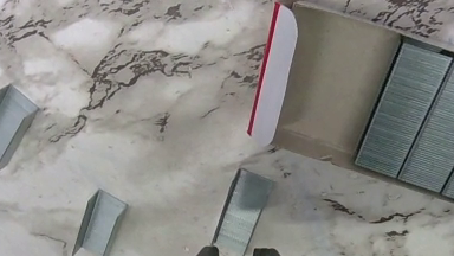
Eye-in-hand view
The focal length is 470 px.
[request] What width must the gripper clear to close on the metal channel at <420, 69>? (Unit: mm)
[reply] 12 mm.
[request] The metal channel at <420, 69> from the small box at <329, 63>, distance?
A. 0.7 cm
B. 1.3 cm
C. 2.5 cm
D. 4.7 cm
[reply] C
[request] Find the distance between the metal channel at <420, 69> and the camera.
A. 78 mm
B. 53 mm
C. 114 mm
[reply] C
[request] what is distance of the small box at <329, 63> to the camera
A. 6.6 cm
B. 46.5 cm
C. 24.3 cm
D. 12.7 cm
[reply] D
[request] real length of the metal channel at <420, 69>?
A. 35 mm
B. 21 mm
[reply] A
